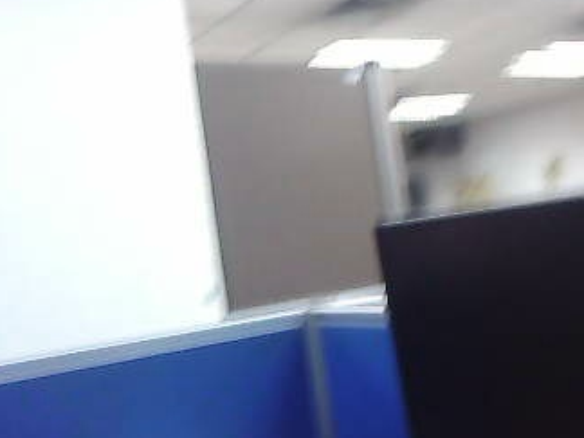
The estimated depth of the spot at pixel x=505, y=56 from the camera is 503 cm.
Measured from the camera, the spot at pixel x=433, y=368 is 61 cm away.
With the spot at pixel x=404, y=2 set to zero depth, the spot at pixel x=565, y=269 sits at -390 cm.
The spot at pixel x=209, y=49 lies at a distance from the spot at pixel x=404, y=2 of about 113 cm.
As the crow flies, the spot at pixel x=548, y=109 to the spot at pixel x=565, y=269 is 464 cm.
